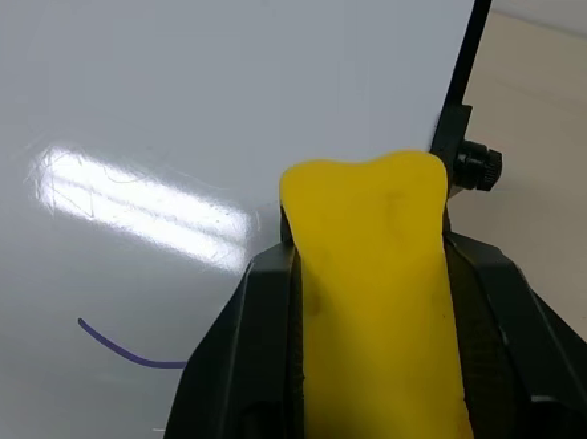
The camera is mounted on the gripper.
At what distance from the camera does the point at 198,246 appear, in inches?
4.7 in.

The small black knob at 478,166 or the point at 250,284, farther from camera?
The more distant is the small black knob at 478,166.

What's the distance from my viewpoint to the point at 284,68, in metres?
Depth: 0.137 m.

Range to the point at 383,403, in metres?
Close to 0.085 m.

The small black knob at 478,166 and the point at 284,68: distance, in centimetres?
roughly 5.6 cm

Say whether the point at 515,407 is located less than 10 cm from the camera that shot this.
yes

